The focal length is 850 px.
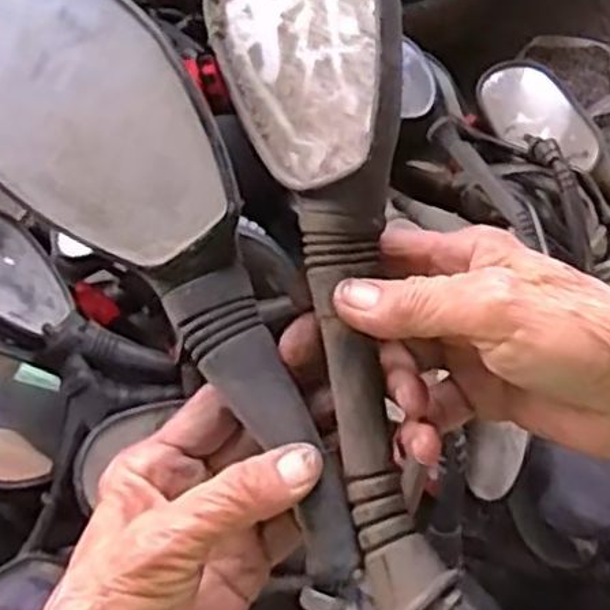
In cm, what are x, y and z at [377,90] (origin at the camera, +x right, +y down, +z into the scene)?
(2.6, -7.5, 29.1)

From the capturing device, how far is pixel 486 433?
620 mm

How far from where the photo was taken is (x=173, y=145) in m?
0.326

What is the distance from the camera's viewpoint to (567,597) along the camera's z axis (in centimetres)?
66.5

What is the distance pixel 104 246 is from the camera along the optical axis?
0.340 meters

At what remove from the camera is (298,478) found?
317 millimetres

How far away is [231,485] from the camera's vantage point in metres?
0.310

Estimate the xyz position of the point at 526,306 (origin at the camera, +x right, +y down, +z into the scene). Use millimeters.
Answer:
(73, 0, 274)

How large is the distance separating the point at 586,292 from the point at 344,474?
0.366ft

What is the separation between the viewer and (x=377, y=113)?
294 mm

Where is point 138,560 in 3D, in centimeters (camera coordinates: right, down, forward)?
(-5.1, 8.0, 29.8)

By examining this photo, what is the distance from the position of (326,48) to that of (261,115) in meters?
0.040

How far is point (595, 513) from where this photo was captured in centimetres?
57.0

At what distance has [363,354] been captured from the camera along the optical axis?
31.8cm

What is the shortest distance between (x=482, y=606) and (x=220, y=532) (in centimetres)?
40.1
